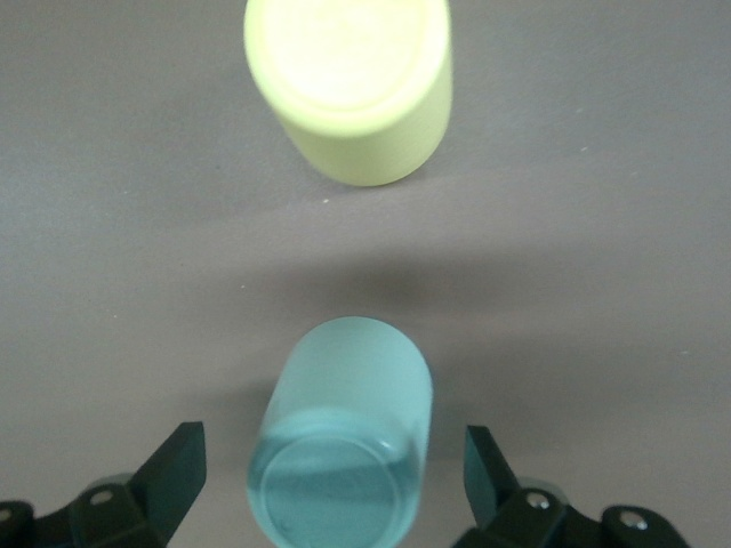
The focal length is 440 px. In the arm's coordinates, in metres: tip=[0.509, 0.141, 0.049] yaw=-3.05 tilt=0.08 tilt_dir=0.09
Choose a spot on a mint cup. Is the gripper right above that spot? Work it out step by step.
Mint cup: pixel (343, 440)
Where the gripper would land: (339, 436)
Error right in the image: about 0.006 m
Error up in the image: about 0.014 m
Image right, in the arm's axes = (cos(yaw), sin(yaw)) = (cos(-3.05), sin(-3.05)) = (-0.996, -0.091)
Image up, in the arm's axes = (-sin(yaw), cos(yaw)) = (0.091, -0.996)
Move = error right * image right + error up * image up = 0.006 * (-0.996, -0.091) + 0.014 * (0.091, -0.996) = (-0.005, -0.014) m
Target = tip + move = (0.509, 0.141) + (-0.005, -0.014) = (0.504, 0.127) m
Length of the move = sqrt((-0.005)^2 + (-0.014)^2) = 0.015 m
Lined up (within 0.02 m)? 0.015 < 0.02, so yes
